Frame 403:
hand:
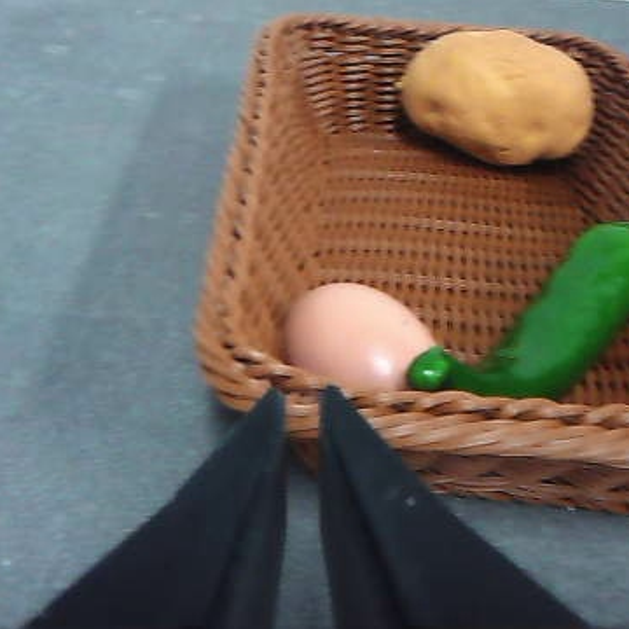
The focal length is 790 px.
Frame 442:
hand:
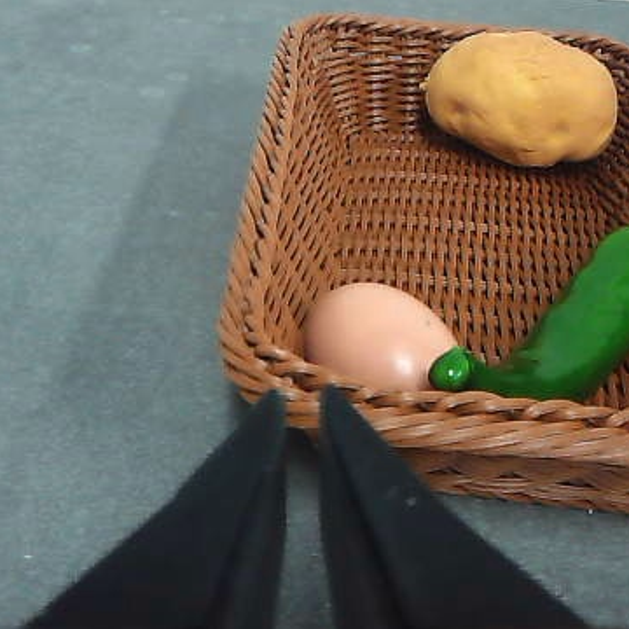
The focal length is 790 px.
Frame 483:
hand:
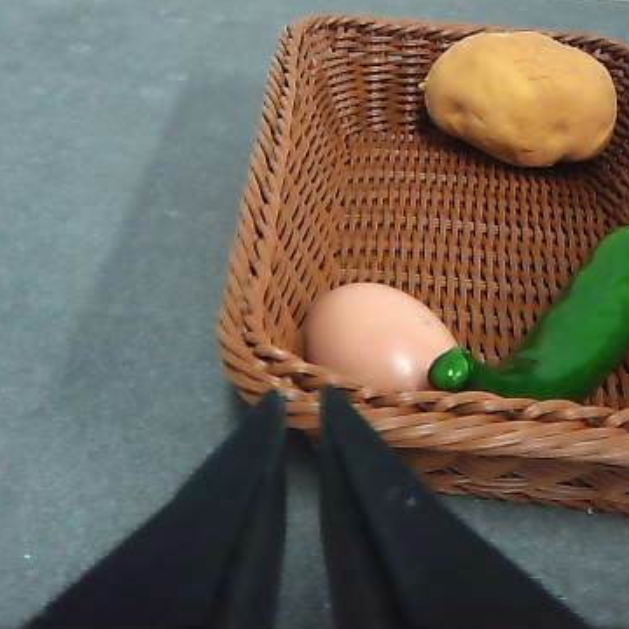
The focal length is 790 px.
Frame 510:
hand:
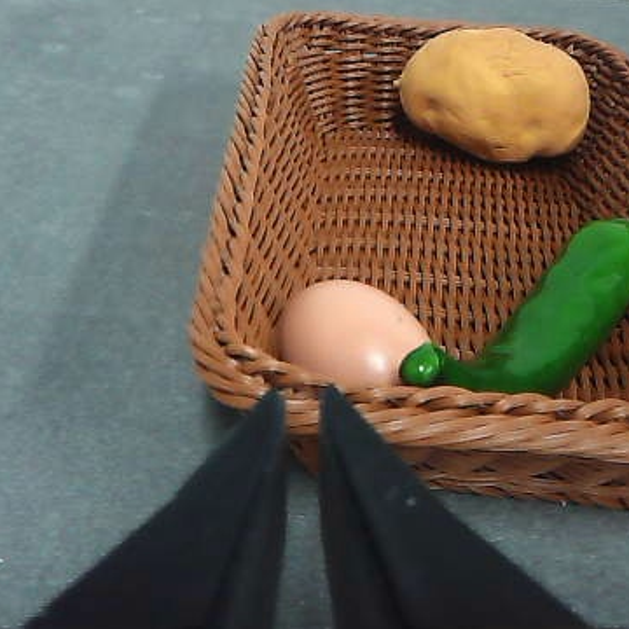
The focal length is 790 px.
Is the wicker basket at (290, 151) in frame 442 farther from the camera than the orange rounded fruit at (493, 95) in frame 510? No.
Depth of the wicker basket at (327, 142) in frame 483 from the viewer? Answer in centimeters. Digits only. 39.0
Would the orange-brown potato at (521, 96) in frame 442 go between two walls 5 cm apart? No.
